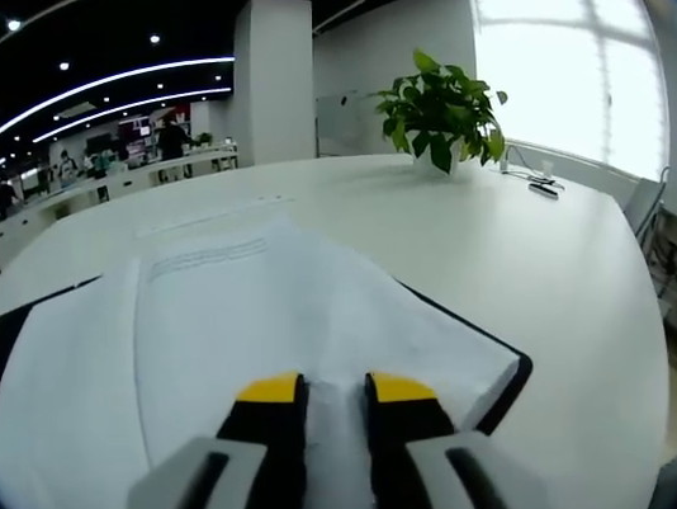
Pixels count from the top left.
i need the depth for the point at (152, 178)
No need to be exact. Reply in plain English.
Seen from the camera, the point at (152, 178) lies at a depth of 191 cm.
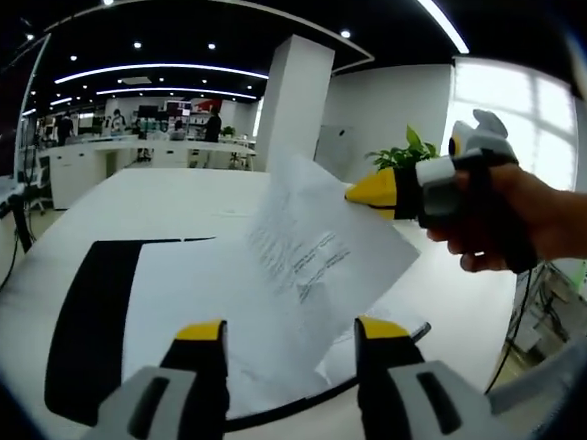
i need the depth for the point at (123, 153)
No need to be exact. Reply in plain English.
Seen from the camera, the point at (123, 153) lies at a depth of 236 cm.
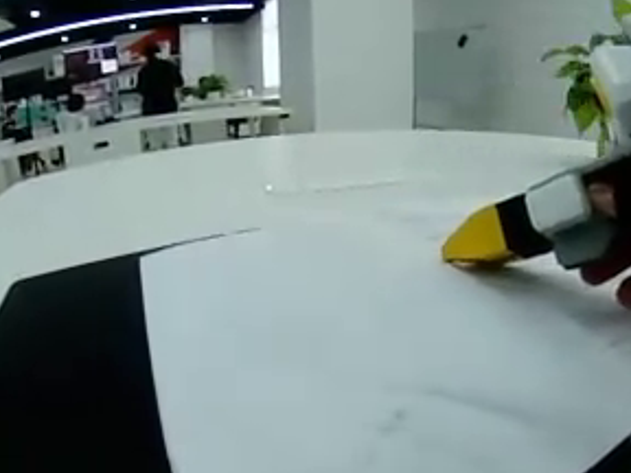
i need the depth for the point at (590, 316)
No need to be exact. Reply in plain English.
Seen from the camera, the point at (590, 316) lies at a depth of 21 cm.
